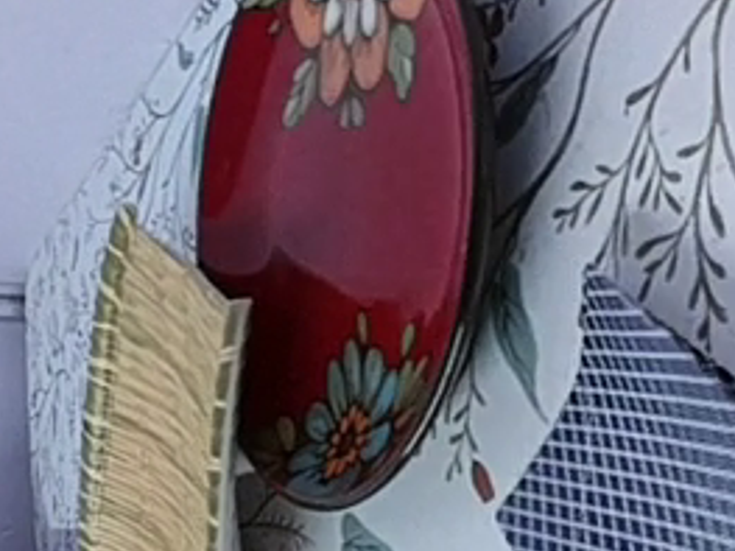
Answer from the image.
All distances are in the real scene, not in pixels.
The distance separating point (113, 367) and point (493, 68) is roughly 219 mm.
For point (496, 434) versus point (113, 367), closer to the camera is point (496, 434).
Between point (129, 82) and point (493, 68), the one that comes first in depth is point (493, 68).
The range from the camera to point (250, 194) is 293 mm.
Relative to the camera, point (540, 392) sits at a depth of 183 mm.
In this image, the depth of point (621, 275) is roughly 165 mm.
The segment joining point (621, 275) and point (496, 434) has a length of 49 mm.
